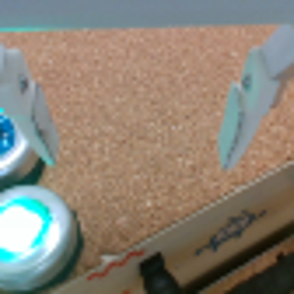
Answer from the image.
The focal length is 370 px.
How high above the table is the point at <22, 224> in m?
approximately 0.039 m
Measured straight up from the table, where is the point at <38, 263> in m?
approximately 0.033 m
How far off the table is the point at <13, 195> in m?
approximately 0.037 m
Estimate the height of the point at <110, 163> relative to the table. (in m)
approximately 0.000 m
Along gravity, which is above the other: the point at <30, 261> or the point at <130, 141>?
the point at <30, 261>
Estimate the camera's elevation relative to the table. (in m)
approximately 0.261 m
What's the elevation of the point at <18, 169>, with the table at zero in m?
approximately 0.029 m
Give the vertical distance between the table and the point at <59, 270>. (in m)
approximately 0.018 m
